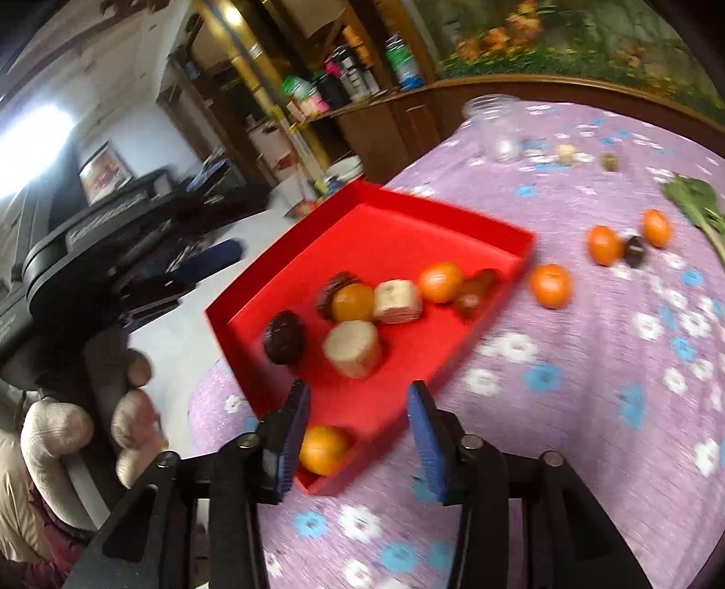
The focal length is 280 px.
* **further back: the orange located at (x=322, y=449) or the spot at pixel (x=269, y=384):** spot at pixel (x=269, y=384)
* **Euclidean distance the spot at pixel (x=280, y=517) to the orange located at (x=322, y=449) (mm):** 73
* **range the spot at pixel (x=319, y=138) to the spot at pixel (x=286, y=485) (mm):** 2139
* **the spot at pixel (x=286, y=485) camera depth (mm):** 63
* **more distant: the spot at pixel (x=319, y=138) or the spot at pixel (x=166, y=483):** spot at pixel (x=319, y=138)
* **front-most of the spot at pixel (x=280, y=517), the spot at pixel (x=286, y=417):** spot at pixel (x=286, y=417)
